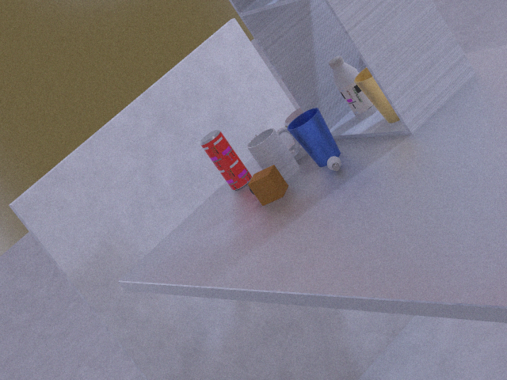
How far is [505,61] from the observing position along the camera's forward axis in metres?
2.180

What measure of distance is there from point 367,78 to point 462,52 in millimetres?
192

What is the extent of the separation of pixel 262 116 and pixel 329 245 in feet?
3.458

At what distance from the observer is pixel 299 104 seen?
239.7 centimetres

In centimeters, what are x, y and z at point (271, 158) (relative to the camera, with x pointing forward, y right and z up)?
(233.1, 3.7, 6.5)

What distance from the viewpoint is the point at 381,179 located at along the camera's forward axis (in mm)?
2046

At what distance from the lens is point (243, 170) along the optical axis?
247.0 cm

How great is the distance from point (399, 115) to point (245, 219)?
38.8cm

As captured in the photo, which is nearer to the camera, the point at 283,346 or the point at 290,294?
the point at 290,294

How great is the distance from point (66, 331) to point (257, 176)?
107.94 inches

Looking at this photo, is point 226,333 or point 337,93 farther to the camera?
point 226,333

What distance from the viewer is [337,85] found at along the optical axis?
92.24 inches

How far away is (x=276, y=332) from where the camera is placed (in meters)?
2.936

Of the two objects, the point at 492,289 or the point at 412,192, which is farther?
the point at 412,192

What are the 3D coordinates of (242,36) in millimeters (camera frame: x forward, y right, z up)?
(2918, -30, 398)

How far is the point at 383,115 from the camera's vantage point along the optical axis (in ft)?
7.342

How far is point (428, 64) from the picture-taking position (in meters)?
2.163
